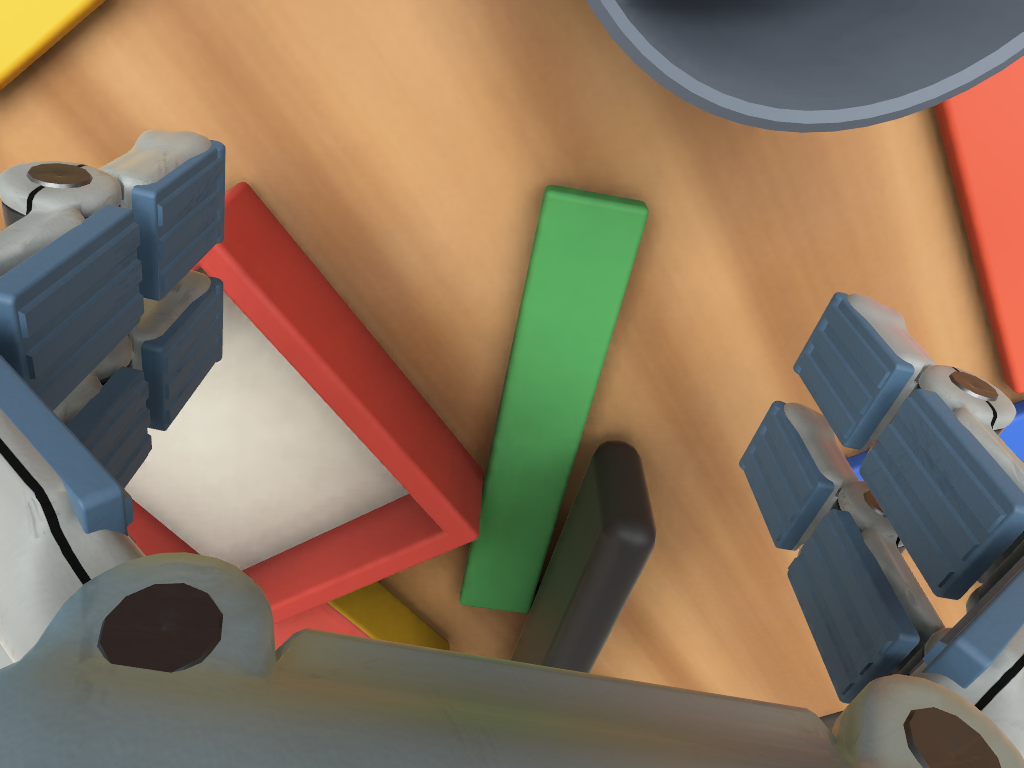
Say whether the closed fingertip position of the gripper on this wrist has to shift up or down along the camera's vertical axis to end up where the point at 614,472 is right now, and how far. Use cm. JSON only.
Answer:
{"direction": "down", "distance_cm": 4.2}

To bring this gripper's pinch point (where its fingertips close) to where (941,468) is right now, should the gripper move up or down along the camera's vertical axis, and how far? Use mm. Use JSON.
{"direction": "down", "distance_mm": 25}

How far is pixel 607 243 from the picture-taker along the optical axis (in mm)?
202

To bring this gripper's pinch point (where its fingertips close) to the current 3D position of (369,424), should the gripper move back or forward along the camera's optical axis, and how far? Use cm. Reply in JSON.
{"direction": "forward", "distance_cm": 5.8}

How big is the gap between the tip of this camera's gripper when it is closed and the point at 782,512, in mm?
68

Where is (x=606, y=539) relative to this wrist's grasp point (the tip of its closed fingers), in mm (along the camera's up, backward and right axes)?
(-60, -67, 28)

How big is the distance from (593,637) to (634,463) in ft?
0.197

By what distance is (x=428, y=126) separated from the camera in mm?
192

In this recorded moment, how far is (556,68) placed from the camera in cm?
18.4

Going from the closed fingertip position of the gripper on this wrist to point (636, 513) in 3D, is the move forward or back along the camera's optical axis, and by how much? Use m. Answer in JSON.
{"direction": "forward", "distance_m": 0.069}

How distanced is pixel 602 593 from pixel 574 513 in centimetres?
3.7

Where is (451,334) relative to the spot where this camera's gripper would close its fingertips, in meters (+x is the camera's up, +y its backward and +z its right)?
(0.003, -0.081, -0.021)

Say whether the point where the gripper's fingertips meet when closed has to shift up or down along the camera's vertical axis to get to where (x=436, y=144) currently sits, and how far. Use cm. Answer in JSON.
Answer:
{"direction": "up", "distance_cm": 5.4}

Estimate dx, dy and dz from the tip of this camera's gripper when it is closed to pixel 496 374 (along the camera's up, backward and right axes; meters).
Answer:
(-0.010, -0.089, -0.006)

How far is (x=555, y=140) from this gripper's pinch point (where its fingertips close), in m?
0.072

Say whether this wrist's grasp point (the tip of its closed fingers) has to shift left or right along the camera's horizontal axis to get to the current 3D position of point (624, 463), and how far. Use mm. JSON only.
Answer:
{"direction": "right", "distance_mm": 37}

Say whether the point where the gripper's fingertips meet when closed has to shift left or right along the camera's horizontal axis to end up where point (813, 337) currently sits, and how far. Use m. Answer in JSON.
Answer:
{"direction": "right", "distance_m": 0.061}

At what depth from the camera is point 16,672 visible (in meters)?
0.044

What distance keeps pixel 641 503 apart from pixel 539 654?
0.082m

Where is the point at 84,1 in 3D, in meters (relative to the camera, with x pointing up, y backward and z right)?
(0.092, -0.169, -0.103)
